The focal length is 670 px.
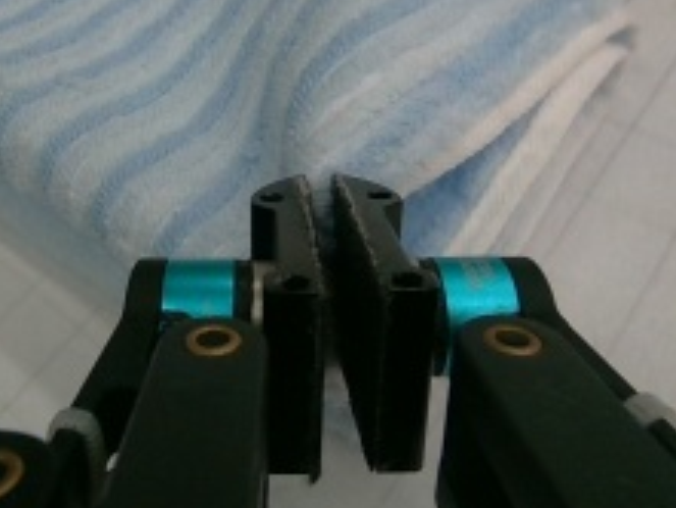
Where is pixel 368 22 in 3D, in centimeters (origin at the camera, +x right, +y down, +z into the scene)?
(0.7, -5.2, 14.9)

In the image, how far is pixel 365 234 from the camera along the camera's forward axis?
3.43 inches

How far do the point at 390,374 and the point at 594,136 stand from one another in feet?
0.376

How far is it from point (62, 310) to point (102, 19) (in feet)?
0.275

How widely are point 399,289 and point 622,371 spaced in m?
0.082

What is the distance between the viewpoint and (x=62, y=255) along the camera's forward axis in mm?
164

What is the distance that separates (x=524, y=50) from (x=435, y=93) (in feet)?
0.063

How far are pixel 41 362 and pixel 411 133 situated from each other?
99mm

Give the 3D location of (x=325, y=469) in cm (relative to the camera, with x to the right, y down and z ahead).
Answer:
(-0.3, 4.1, 13.0)

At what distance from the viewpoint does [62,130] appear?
0.155 metres

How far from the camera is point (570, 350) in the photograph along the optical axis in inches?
2.73

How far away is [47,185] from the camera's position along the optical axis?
0.501 feet

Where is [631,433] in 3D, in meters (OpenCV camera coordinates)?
(0.024, 0.014, 0.059)

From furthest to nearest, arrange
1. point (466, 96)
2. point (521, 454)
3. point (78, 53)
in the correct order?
point (78, 53)
point (466, 96)
point (521, 454)

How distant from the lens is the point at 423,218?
0.135 meters

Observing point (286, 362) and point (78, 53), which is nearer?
point (286, 362)

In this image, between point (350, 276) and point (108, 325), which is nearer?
point (350, 276)

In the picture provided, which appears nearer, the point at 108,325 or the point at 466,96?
the point at 466,96

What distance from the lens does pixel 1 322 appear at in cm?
15.5

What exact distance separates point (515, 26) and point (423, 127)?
0.105 ft

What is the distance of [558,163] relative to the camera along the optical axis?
167mm

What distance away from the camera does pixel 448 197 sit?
13.4 centimetres

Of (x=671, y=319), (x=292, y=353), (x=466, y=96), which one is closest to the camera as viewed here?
(x=292, y=353)
